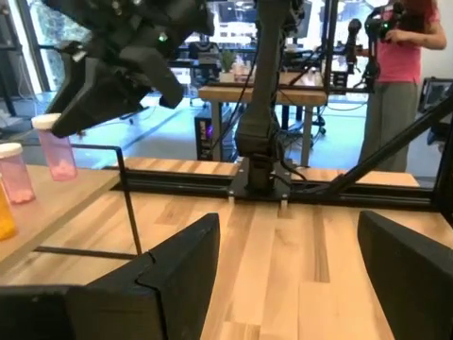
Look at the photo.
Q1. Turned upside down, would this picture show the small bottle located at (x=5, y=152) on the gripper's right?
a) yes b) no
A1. a)

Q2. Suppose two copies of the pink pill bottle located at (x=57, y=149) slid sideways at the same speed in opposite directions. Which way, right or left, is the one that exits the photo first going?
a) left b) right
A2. a)

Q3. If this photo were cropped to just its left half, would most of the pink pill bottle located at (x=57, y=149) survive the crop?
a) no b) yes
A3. b)

